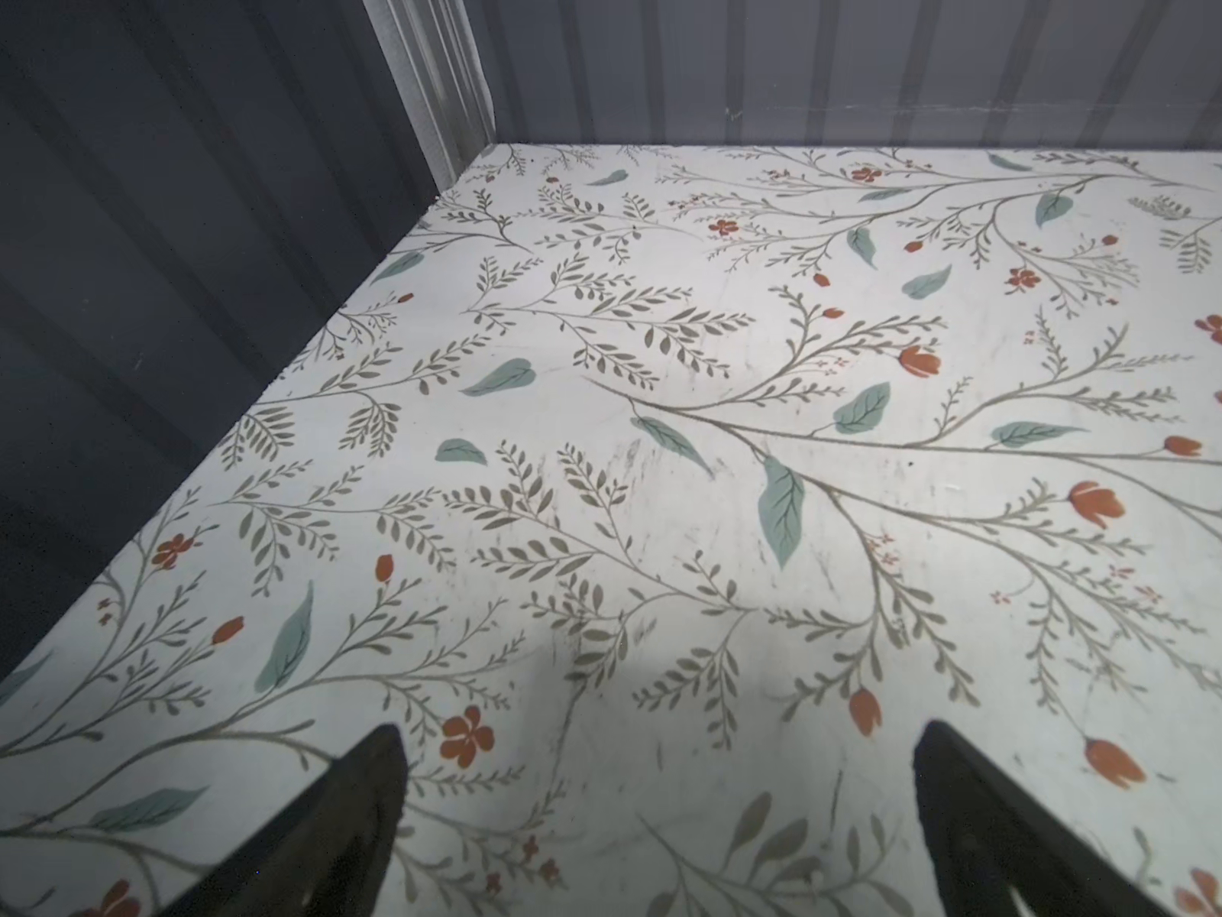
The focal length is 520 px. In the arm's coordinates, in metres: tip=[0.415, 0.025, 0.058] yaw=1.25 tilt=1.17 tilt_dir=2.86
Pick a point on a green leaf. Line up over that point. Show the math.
Green leaf: at (293, 638)
Where the gripper would land: (671, 801)
Error right in the image ≈ -0.119 m
Error up in the image ≈ 0.044 m
Image right, in the arm's axes = (cos(yaw), sin(yaw)) = (cos(1.25), sin(1.25)) = (0.315, 0.949)
Image up, in the arm's axes = (-sin(yaw), cos(yaw)) = (-0.949, 0.315)
Move = error right · image right + error up · image up = -0.119 · (0.315, 0.949) + 0.044 · (-0.949, 0.315) = (-0.079, -0.099) m
New position = tip + move = (0.415, 0.025) + (-0.079, -0.099) = (0.336, -0.074) m
Length of the move = √((-0.079)² + (-0.099)²) = 0.127 m
Already lined up (within 0.02 m)? 0.127 ≥ 0.02, so no
